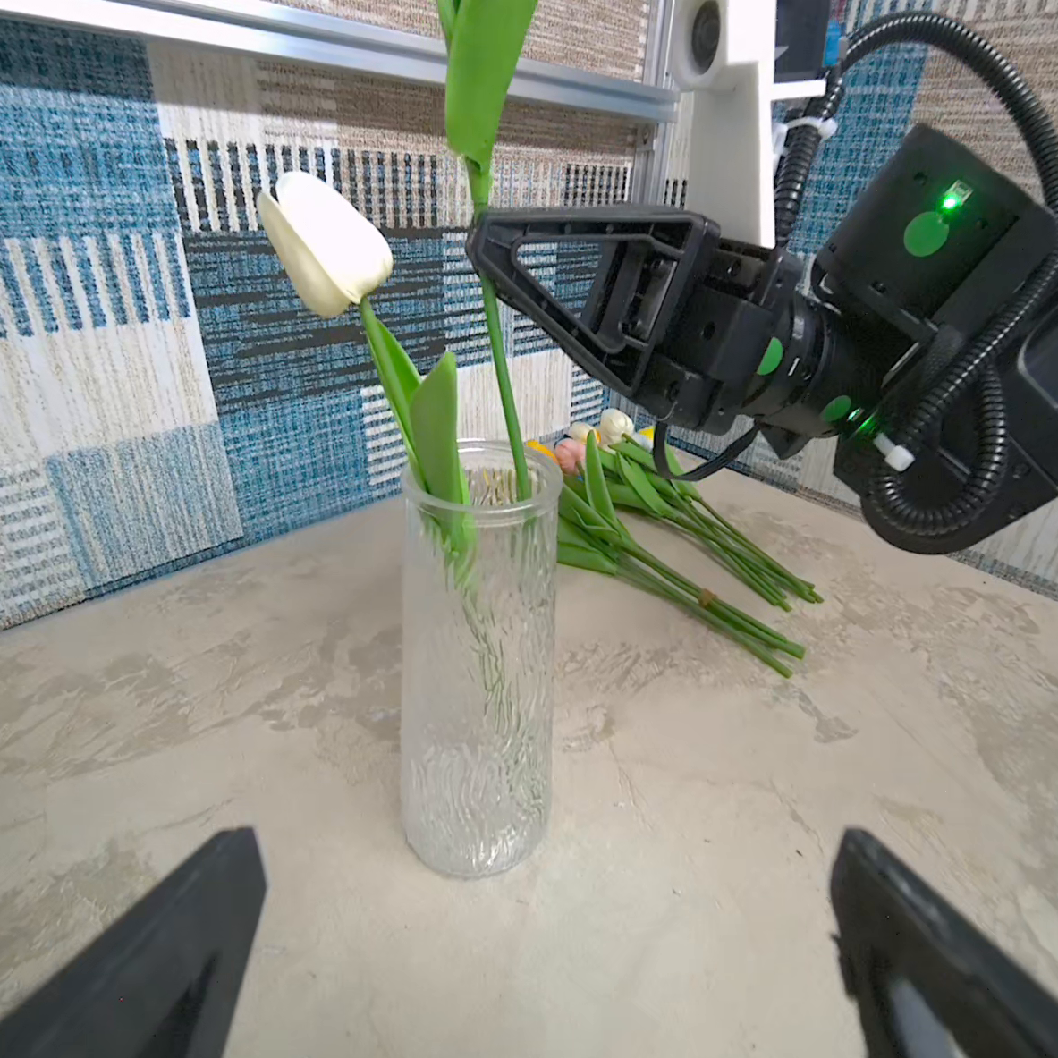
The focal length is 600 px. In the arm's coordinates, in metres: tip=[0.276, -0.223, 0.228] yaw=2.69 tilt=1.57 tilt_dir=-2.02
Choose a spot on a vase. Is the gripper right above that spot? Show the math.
Vase: pixel (481, 549)
Spot straight below the gripper: below the image
Offset right in the image: about -0.021 m
Offset up in the image: about 0.153 m
Image right, in the arm's axes = (cos(yaw), sin(yaw)) = (cos(2.69), sin(2.69)) = (-0.900, 0.436)
Image up, in the arm's axes = (-sin(yaw), cos(yaw)) = (-0.436, -0.900)
Move = offset right * image right + offset up * image up = -0.021 * (-0.900, 0.436) + 0.153 * (-0.436, -0.900) = (-0.048, -0.147) m
Target = tip + move = (0.276, -0.223) + (-0.048, -0.147) = (0.228, -0.370) m
Distance to move = sqrt((-0.048)^2 + (-0.147)^2) = 0.155 m
Lined up (within 0.02 m)? 0.155 >= 0.02, so no
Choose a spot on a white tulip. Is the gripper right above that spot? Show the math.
White tulip: pixel (333, 251)
Spot straight below the gripper: below the image
Offset right in the image: about -0.066 m
Offset up in the image: about 0.143 m
Image right, in the arm's axes = (cos(yaw), sin(yaw)) = (cos(2.69), sin(2.69)) = (-0.900, 0.436)
Image up, in the arm's axes = (-sin(yaw), cos(yaw)) = (-0.436, -0.900)
Move = offset right * image right + offset up * image up = -0.066 * (-0.900, 0.436) + 0.143 * (-0.436, -0.900) = (-0.003, -0.157) m
Target = tip + move = (0.276, -0.223) + (-0.003, -0.157) = (0.273, -0.380) m
Distance to move = sqrt((-0.003)^2 + (-0.157)^2) = 0.157 m
Lined up (within 0.02 m)? 0.157 >= 0.02, so no
